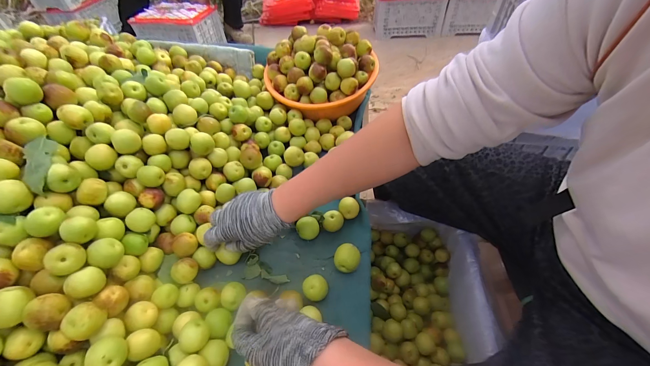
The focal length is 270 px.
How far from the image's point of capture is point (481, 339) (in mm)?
481

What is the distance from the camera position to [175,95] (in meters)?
0.508

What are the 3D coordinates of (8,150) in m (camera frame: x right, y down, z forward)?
(-0.409, -0.042, 0.353)

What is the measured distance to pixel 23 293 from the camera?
0.984 ft

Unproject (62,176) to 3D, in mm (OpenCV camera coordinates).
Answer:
(-335, -9, 350)

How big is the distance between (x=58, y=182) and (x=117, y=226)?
0.085 meters

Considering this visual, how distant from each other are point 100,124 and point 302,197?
333mm

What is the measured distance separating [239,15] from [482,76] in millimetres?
2033

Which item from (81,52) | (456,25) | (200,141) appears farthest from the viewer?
(456,25)

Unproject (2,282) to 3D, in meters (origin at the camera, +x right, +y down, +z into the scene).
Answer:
(-0.362, 0.111, 0.307)

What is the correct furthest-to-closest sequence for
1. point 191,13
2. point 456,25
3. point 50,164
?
point 456,25 → point 191,13 → point 50,164

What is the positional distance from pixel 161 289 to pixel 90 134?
253 mm

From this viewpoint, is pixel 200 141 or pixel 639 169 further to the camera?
pixel 200 141

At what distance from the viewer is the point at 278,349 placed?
0.252m

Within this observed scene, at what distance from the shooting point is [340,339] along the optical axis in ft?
0.834

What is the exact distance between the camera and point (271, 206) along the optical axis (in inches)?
14.44

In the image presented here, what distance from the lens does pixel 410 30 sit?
6.088 ft

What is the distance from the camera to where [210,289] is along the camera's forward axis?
39.8 centimetres

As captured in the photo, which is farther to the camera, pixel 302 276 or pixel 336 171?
pixel 302 276

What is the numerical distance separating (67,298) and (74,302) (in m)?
0.011

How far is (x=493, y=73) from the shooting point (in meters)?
0.247

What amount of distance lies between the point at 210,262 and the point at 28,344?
202 mm

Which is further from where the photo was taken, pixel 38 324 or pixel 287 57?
pixel 287 57
